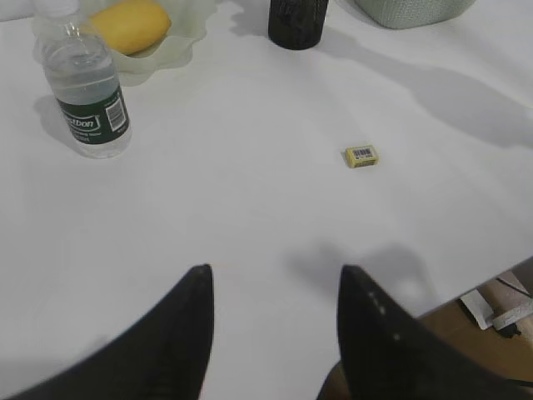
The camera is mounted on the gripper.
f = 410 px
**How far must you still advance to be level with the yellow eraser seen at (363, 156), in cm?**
approximately 32.7 cm

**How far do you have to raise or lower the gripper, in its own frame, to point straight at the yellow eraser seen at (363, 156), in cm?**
5.8 cm down

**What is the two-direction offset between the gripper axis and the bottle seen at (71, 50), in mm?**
167 mm left, 54 mm up

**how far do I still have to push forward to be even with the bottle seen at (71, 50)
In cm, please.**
approximately 25.9 cm

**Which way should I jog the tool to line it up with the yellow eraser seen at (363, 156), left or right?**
right

